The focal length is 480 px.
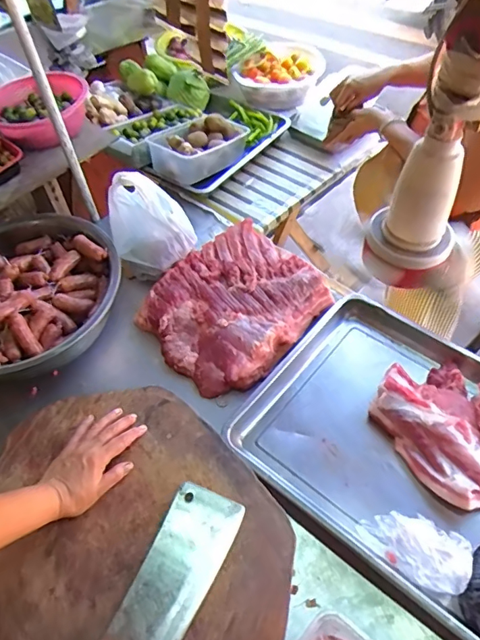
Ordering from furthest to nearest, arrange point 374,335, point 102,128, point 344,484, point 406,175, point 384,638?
point 102,128 → point 374,335 → point 344,484 → point 384,638 → point 406,175

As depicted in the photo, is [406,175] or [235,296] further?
[235,296]

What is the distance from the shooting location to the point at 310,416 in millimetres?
806

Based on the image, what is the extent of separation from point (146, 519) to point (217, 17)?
617 mm

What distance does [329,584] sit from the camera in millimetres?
666

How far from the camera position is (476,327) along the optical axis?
174.3 centimetres

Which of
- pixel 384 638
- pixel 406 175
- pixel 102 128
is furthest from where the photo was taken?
pixel 102 128

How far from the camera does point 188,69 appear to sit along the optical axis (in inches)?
52.04

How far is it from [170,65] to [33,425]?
1049 mm

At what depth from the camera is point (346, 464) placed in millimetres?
751

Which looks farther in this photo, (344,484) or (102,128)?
(102,128)

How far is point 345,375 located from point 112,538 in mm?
453

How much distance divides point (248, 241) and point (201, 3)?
20.18 inches

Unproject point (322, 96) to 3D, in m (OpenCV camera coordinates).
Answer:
(0.218, -0.593, 1.277)

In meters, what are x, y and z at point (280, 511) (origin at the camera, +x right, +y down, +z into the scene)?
(0.054, 0.257, 0.647)

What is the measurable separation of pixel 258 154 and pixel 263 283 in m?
0.477

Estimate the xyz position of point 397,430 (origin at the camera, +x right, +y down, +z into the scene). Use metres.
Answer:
(0.247, 0.173, 0.757)

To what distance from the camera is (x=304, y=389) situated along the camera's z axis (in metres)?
0.834

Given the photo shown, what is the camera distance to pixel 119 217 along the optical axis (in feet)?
2.946

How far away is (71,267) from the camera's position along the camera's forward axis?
0.912 m

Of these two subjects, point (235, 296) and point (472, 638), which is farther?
point (235, 296)

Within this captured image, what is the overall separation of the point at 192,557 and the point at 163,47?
1498 millimetres

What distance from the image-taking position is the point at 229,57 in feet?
4.473
